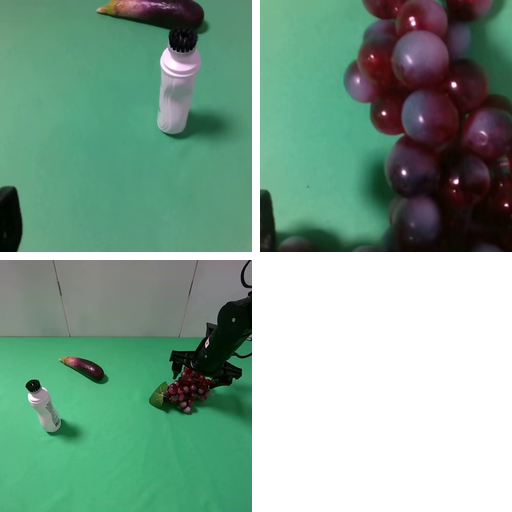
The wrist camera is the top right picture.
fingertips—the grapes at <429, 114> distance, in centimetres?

3

